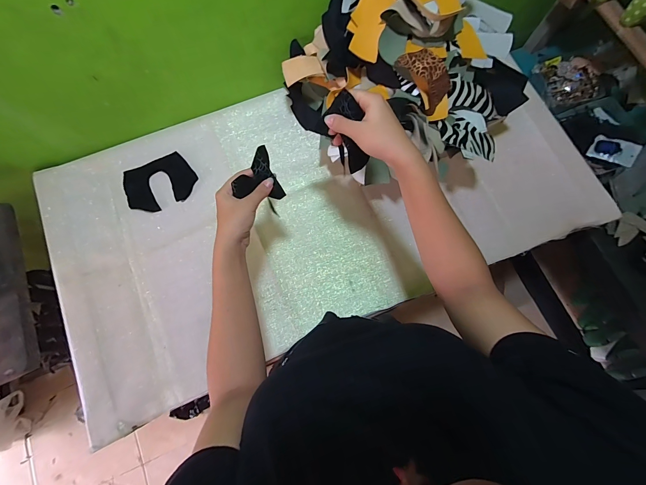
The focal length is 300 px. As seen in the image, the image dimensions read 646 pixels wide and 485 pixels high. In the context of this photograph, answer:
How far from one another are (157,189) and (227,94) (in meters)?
0.272

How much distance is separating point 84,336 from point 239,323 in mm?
437

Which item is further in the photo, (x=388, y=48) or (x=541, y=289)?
(x=541, y=289)

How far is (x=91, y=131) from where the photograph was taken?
0.655 meters

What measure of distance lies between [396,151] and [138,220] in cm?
59.3

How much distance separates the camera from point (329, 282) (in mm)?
642

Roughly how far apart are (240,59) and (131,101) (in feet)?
0.807

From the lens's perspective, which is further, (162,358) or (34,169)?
(34,169)

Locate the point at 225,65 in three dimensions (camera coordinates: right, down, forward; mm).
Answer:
(-206, -373, 628)

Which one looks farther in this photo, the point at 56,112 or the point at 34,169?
the point at 34,169

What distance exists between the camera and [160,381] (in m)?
0.590

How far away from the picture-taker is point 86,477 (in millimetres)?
1215

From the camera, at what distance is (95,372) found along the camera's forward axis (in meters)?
0.591

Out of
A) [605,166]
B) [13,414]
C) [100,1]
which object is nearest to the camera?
[100,1]

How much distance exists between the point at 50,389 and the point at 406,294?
1.574m

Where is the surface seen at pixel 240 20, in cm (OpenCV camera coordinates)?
(-16.0, -42.9, 57.5)

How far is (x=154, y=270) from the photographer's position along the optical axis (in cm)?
64.2

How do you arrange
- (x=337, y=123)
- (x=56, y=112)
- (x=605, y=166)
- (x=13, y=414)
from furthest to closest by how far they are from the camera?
(x=13, y=414)
(x=605, y=166)
(x=56, y=112)
(x=337, y=123)

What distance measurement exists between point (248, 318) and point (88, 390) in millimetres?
434

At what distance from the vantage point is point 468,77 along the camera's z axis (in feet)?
1.877

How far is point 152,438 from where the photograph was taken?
121.3cm

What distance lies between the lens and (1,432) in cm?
114.8

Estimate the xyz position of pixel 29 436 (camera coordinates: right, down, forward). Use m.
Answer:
(-1.213, 0.802, 1.229)
